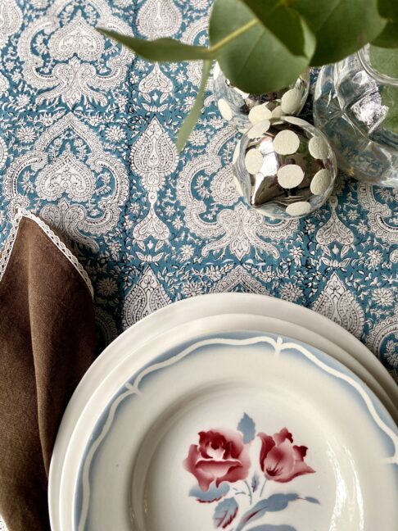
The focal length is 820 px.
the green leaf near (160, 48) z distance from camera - 48.3 centimeters
